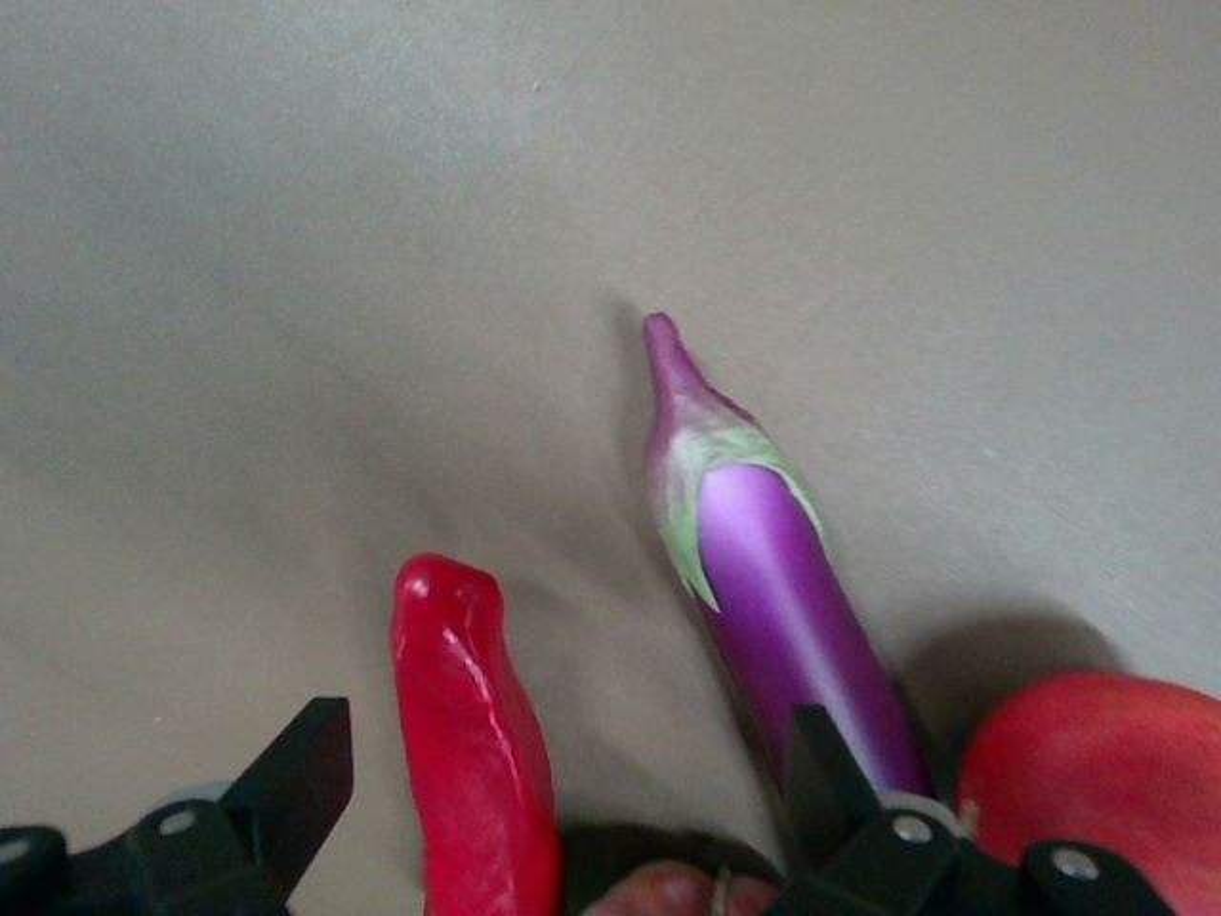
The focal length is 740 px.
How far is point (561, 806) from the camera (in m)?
0.229
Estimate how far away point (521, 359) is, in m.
0.207
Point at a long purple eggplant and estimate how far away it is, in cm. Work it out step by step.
Location: (771, 571)
Edges: (697, 599), (825, 536)
Size in the image = √((825 − 697)² + (599 − 536)²) = 143 px
Physical size ≈ 3.7 cm
Depth = focal length × physical size ÷ size in the image = 740 × 3.7 ÷ 143 = 19.1 cm
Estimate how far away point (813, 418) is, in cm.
20.4
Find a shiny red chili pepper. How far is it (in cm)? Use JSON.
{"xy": [466, 735], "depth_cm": 18.0}
